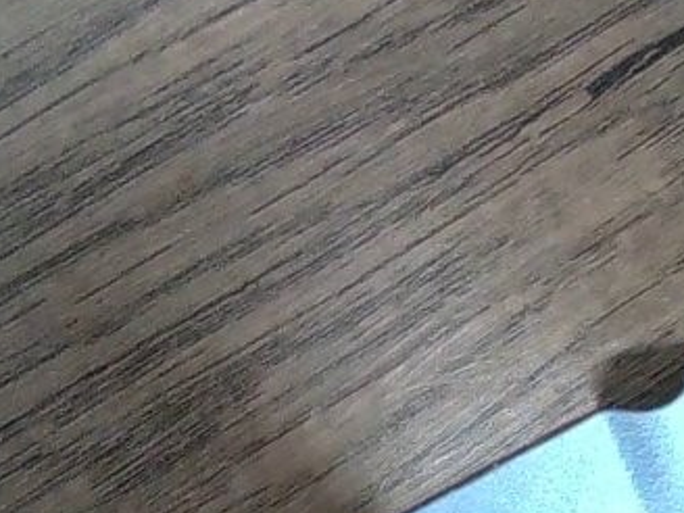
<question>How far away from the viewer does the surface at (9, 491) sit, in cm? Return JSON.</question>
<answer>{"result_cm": 8.8}</answer>
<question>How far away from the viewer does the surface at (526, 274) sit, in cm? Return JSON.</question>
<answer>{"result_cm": 9.8}</answer>
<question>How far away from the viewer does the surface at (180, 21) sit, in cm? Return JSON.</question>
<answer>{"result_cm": 9.1}</answer>
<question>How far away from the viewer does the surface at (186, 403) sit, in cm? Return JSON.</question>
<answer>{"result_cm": 9.1}</answer>
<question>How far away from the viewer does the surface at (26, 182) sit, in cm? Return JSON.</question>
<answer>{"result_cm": 8.8}</answer>
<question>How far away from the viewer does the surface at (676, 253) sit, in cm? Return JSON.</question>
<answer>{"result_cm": 10.1}</answer>
